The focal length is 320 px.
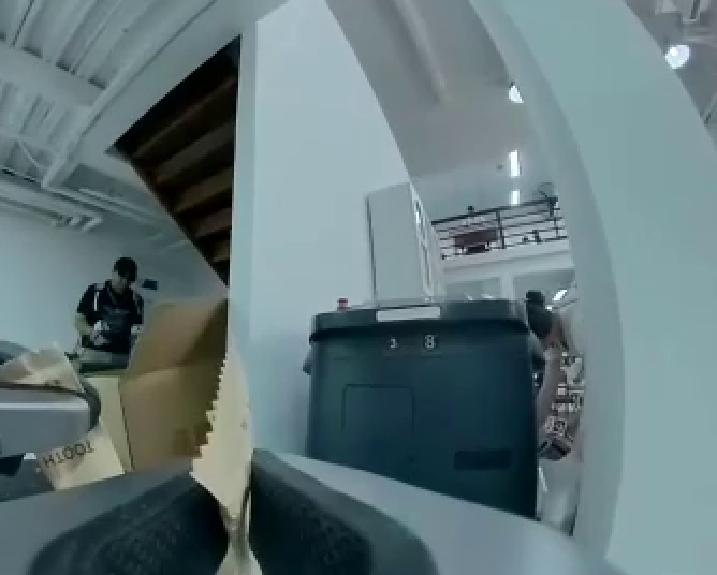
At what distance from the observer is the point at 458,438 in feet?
2.190

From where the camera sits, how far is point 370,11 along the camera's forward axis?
349.8 cm

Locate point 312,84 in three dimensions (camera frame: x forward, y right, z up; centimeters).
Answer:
(153.7, -18.2, 105.7)

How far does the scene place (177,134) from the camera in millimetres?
1797

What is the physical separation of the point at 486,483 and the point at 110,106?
2371 millimetres

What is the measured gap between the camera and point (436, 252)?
2.465 meters

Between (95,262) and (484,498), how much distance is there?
3.731m

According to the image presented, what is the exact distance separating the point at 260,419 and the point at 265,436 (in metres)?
0.057

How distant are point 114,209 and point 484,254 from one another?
5333 millimetres

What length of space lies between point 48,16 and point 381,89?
188.76 inches

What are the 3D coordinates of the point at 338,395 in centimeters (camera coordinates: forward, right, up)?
(75.3, -4.0, -25.5)

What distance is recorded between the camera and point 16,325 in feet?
5.997

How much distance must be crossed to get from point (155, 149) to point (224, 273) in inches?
48.31

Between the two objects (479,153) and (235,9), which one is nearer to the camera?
(235,9)

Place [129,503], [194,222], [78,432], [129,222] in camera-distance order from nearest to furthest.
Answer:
[129,503]
[78,432]
[194,222]
[129,222]

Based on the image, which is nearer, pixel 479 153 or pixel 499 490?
pixel 499 490

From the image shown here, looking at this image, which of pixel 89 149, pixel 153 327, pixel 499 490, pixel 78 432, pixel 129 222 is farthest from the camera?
pixel 129 222

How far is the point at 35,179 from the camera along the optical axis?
1957 mm

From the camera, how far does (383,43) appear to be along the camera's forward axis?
4.061 meters

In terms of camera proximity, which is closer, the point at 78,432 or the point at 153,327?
the point at 78,432

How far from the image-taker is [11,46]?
0.863 metres

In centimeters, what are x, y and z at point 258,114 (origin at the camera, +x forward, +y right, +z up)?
(104.7, -32.4, 63.0)

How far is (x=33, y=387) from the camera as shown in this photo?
97mm
